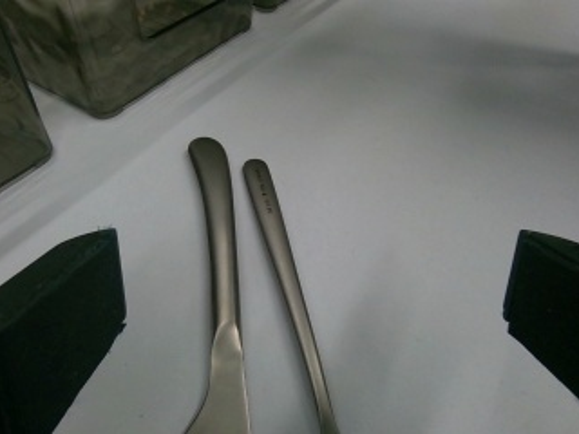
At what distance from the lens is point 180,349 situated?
0.463ft

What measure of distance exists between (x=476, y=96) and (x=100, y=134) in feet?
0.798

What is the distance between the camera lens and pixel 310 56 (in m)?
0.280

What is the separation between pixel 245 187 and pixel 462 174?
12.1 cm

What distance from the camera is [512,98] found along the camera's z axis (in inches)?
10.95

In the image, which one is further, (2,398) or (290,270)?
(290,270)

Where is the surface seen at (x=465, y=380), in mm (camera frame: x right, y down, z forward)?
(66, 61, 147)

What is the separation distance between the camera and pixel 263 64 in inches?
10.53

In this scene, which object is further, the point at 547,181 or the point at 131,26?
the point at 547,181

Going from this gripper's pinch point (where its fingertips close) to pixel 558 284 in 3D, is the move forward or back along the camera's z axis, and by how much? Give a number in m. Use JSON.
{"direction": "back", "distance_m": 0.041}

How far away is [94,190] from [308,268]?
0.348 ft

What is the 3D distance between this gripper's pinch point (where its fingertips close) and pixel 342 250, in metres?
0.067

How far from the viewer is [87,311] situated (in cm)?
7.2

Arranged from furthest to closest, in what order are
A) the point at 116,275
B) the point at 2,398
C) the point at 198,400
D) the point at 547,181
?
1. the point at 547,181
2. the point at 198,400
3. the point at 116,275
4. the point at 2,398

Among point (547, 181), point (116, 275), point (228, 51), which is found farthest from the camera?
point (228, 51)

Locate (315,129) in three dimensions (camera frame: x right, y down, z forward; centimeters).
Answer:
(1.5, -5.1, 23.0)

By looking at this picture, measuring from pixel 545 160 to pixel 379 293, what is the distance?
15.2 centimetres

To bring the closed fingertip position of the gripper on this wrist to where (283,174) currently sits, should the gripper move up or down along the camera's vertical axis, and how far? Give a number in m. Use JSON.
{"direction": "up", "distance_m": 0.030}

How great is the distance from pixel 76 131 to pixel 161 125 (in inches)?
1.74

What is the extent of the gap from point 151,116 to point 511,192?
20.4cm

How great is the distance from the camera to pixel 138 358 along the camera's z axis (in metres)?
0.137

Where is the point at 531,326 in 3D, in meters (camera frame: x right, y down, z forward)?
(0.048, 0.022, 0.079)

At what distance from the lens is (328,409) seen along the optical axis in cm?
13.4

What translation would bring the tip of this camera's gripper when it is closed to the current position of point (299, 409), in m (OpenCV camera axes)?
(-0.003, 0.058, 0.020)

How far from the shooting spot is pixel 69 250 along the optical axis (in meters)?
0.073

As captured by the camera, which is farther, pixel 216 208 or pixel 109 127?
pixel 109 127

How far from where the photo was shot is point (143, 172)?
7.58 inches
